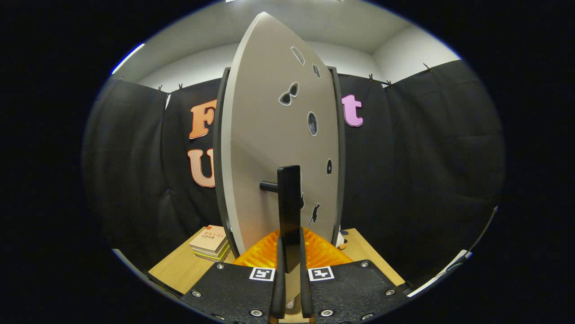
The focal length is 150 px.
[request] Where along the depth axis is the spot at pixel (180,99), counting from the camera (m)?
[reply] It's roughly 0.855 m from the lens.
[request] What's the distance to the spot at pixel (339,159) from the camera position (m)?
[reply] Somewhere near 0.412 m.
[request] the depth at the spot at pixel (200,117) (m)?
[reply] The depth is 0.863 m.
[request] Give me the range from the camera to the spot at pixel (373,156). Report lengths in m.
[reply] Its depth is about 0.941 m.
